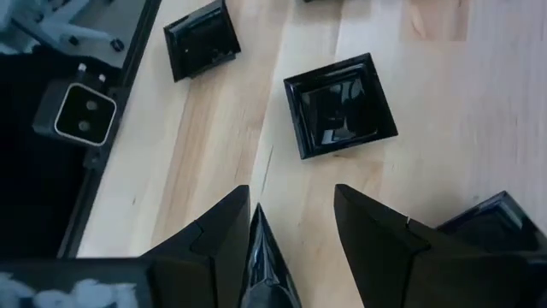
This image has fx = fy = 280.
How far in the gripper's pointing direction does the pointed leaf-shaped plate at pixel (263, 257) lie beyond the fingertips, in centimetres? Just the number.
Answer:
4.6
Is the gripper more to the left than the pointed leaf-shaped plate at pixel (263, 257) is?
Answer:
No
